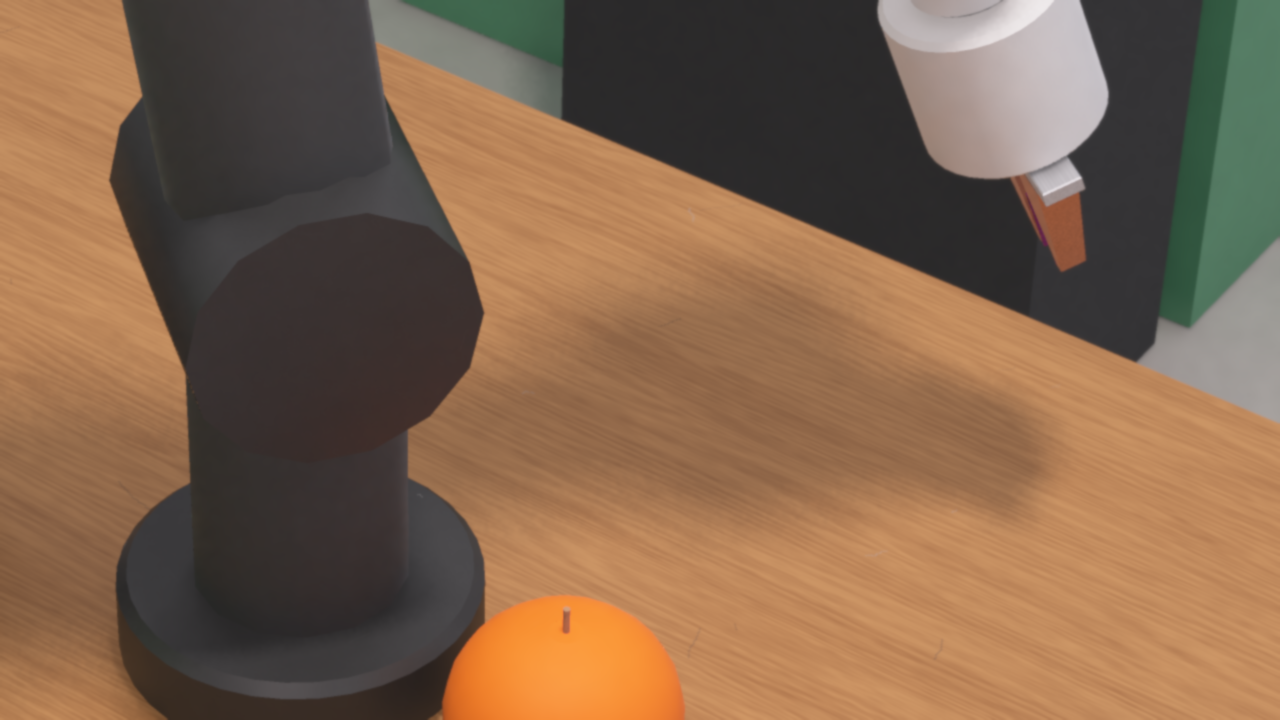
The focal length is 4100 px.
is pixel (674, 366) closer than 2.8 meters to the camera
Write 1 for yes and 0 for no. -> 1
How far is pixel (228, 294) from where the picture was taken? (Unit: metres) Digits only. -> 1.32
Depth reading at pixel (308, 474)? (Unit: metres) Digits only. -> 1.40
